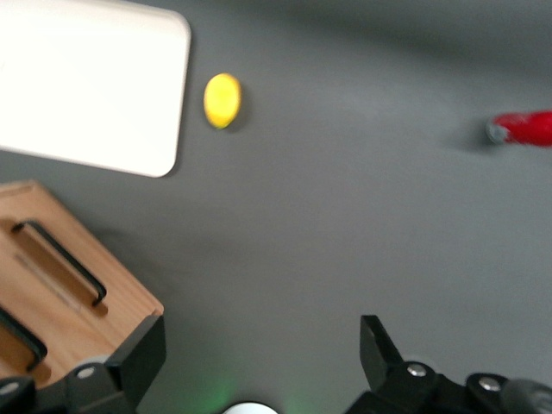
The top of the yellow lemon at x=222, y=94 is 4 centimeters above the tabletop.
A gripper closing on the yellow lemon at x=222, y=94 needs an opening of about 6 centimeters.
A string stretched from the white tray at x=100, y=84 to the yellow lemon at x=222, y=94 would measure 22 centimeters.
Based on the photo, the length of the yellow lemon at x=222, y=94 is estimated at 8 centimeters.
